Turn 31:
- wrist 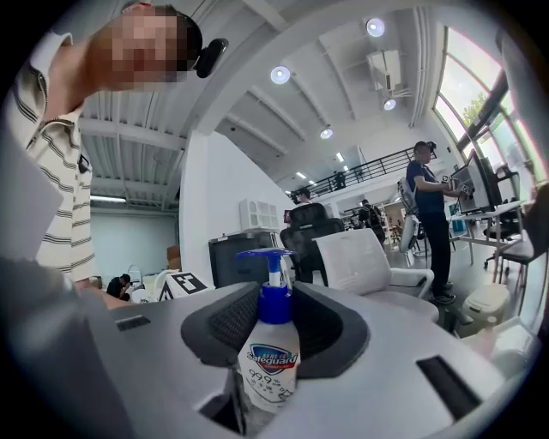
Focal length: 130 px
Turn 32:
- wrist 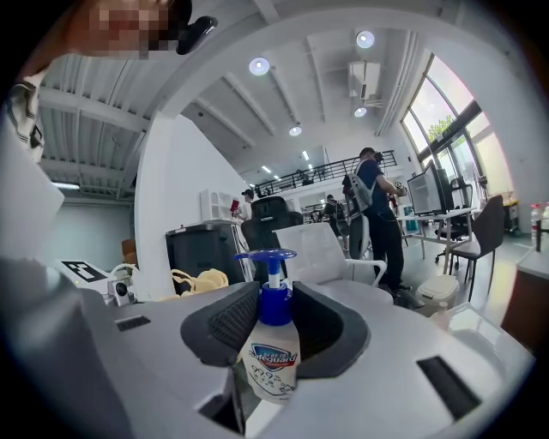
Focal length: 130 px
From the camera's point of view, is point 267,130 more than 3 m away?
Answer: Yes.
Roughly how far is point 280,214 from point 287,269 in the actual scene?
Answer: Approximately 0.40 m.
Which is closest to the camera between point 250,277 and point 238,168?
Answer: Point 250,277.
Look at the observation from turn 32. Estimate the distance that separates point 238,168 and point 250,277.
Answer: Approximately 6.69 m.
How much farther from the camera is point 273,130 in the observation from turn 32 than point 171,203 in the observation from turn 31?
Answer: 2.26 m.
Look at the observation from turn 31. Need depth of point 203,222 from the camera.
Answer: Approximately 1.17 m.
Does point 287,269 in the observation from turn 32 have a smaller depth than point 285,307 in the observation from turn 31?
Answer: No.
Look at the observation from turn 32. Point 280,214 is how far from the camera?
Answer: Approximately 0.96 m.
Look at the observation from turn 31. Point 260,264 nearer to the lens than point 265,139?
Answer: Yes.
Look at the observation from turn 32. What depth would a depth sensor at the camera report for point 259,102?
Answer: Approximately 4.05 m.
